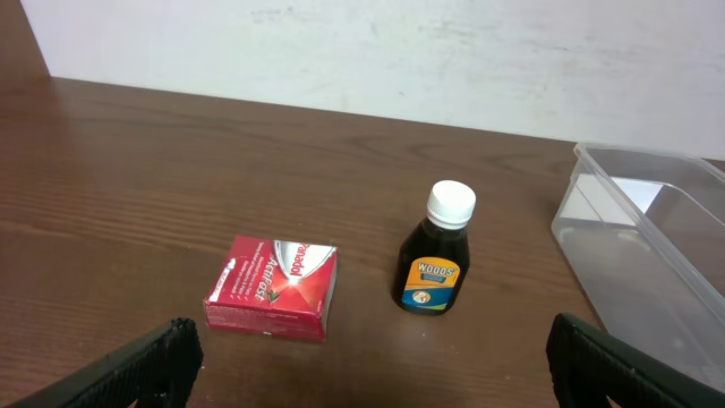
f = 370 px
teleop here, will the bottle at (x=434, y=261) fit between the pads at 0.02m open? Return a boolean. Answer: false
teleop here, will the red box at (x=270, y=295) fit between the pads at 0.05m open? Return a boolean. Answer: false
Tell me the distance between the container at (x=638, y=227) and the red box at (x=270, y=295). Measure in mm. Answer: roughly 278mm
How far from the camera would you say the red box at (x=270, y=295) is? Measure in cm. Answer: About 26.1cm from the camera.
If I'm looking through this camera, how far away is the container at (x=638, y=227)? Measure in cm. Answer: The depth is 27.5cm.
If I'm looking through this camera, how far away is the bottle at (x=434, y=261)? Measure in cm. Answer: That's 26.2cm.
